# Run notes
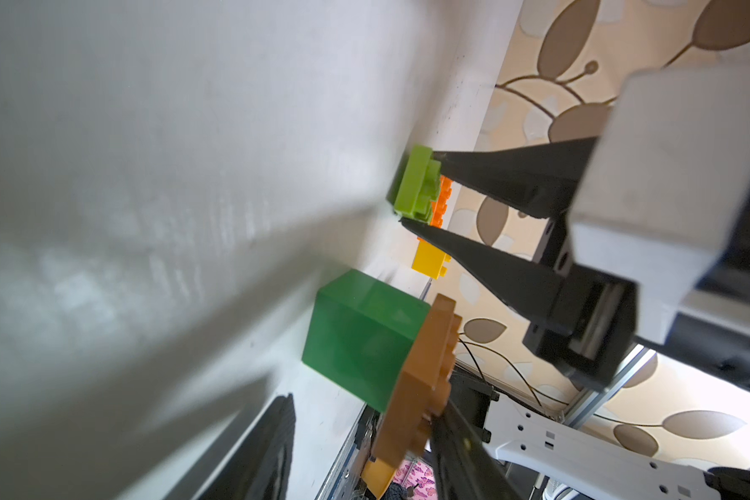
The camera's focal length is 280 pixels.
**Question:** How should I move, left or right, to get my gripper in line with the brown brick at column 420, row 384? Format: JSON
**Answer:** {"estimate": "right"}

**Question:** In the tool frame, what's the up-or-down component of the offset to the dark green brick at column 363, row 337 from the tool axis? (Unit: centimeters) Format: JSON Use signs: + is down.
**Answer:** {"down_cm": -1.7}

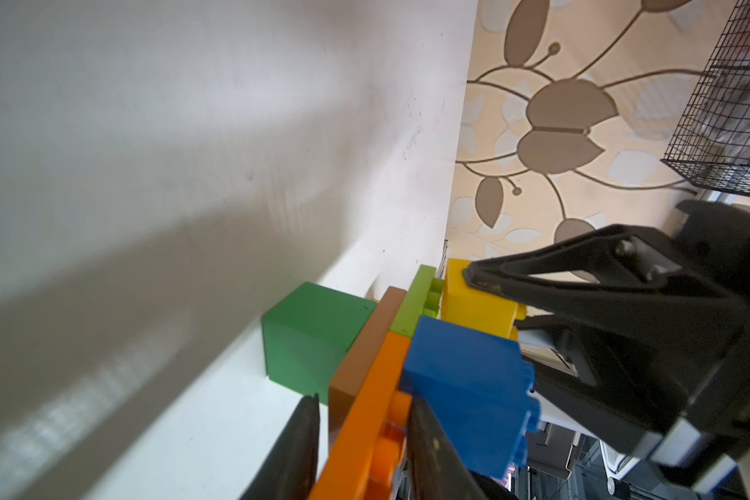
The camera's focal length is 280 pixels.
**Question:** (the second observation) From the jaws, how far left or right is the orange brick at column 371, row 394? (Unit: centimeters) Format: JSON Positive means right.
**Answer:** {"right_cm": 0.2}

